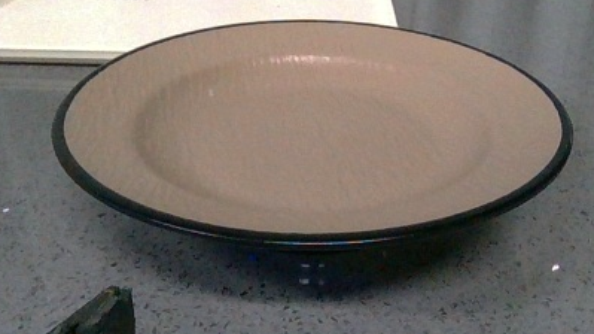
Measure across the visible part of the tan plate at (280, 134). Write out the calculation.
Physical size ≈ 20.9 cm
Opposite edges: (54, 134), (570, 134)
Size in the image = 570 − 54 = 516 px
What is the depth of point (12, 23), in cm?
51.8
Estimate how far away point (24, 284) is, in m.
0.23
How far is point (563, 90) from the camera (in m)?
0.41
